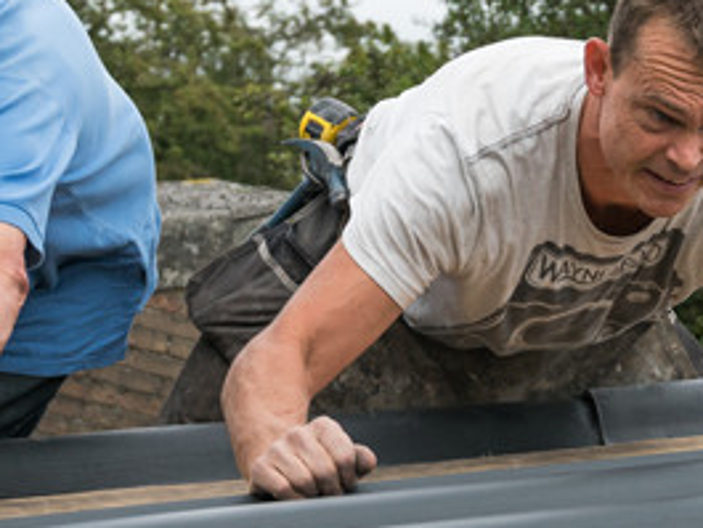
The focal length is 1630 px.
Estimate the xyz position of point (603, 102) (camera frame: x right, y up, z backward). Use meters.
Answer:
(0.45, 0.29, -2.89)

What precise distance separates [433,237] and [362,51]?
6.78 metres

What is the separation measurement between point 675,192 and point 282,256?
3.49 ft

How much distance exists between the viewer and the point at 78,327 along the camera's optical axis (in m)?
3.43

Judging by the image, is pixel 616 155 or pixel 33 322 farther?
pixel 33 322

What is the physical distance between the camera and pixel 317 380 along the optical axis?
113 inches

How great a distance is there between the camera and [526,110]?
298 centimetres

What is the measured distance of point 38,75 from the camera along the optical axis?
2928 mm

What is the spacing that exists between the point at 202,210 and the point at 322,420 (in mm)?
4422

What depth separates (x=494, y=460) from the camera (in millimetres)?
3039

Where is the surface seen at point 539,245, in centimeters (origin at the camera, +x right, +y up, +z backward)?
(35, 3, -305)

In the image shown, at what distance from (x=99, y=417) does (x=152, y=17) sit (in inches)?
288

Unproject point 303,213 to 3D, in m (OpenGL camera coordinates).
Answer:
(-0.11, 0.11, -3.64)

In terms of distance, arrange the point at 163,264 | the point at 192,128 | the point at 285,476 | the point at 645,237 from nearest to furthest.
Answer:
the point at 285,476, the point at 645,237, the point at 163,264, the point at 192,128

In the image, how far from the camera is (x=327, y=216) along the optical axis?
141 inches

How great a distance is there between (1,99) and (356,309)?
72 cm

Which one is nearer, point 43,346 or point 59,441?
point 59,441

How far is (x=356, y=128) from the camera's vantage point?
11.9 ft

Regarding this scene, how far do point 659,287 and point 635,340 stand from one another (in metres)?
0.41

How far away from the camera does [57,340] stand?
342 centimetres

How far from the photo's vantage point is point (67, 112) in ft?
9.75

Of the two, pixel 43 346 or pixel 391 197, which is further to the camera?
pixel 43 346

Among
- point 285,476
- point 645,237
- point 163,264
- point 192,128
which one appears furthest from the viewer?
point 192,128
